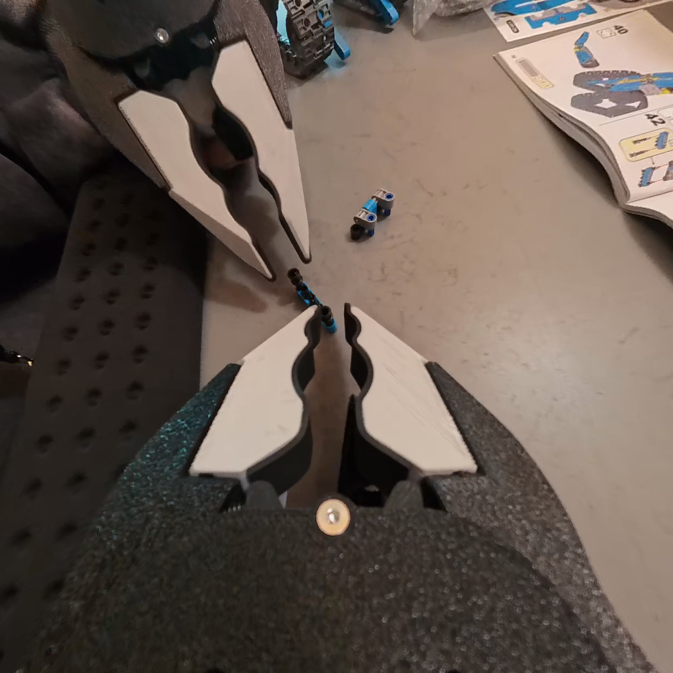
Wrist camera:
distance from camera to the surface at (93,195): 22 centimeters
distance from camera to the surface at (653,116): 19 centimeters
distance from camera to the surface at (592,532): 13 centimeters
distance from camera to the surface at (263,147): 14 centimeters
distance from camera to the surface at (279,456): 7 centimeters
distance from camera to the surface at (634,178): 18 centimeters
